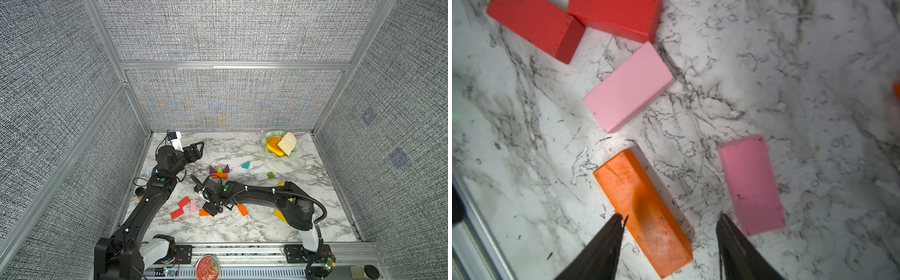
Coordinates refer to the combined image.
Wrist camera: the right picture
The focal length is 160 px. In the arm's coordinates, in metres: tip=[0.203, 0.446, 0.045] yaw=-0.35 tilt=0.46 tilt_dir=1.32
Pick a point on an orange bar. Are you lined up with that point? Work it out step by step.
Orange bar: at (643, 213)
Going straight down, the gripper lands at: (674, 204)
Error right in the image ≈ -0.022 m
Error up in the image ≈ -0.001 m
Image right, in the arm's axes = (cos(yaw), sin(yaw)) = (cos(-0.35), sin(-0.35)) = (0.939, -0.343)
Image up, in the arm's axes = (-sin(yaw), cos(yaw)) = (0.343, 0.939)
Move = error right · image right + error up · image up = -0.022 · (0.939, -0.343) + (-0.001) · (0.343, 0.939) = (-0.021, 0.007) m
Target = tip + move = (0.203, 0.446) + (-0.021, 0.007) = (0.182, 0.453) m
Distance to move = √((-0.021)² + 0.007²) = 0.022 m
Lined up (within 0.02 m)? 0.022 ≥ 0.02, so no
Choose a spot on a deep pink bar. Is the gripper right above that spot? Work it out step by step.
Deep pink bar: at (752, 183)
Going straight down, the gripper lands at: (674, 204)
Error right in the image ≈ 0.053 m
Error up in the image ≈ 0.021 m
Image right, in the arm's axes = (cos(yaw), sin(yaw)) = (cos(-0.35), sin(-0.35)) = (0.939, -0.343)
Image up, in the arm's axes = (-sin(yaw), cos(yaw)) = (0.343, 0.939)
Move = error right · image right + error up · image up = 0.053 · (0.939, -0.343) + 0.021 · (0.343, 0.939) = (0.057, 0.002) m
Target = tip + move = (0.203, 0.446) + (0.057, 0.002) = (0.260, 0.448) m
Distance to move = √(0.057² + 0.002²) = 0.057 m
Lined up (within 0.02 m)? 0.057 ≥ 0.02, so no
